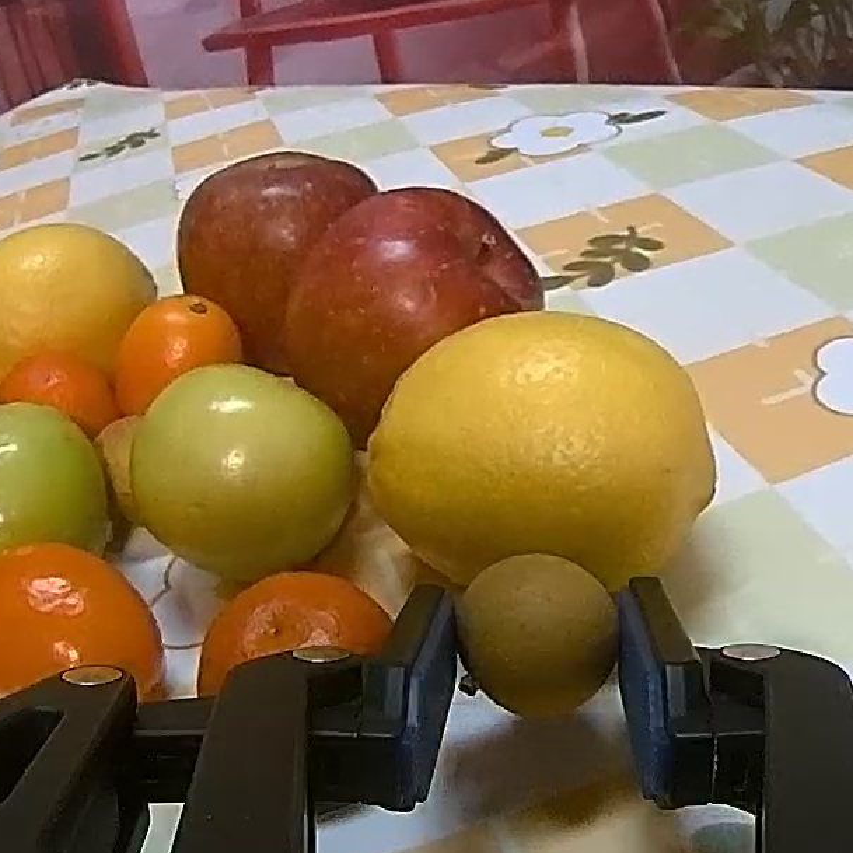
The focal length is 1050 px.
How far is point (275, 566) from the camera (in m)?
0.205
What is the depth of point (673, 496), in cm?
17.8
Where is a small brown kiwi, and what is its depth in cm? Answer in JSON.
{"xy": [532, 618], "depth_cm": 13.6}
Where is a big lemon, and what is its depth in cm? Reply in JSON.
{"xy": [556, 434], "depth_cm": 17.4}
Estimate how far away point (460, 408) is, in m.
0.182
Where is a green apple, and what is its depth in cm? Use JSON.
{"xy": [11, 472], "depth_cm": 20.2}
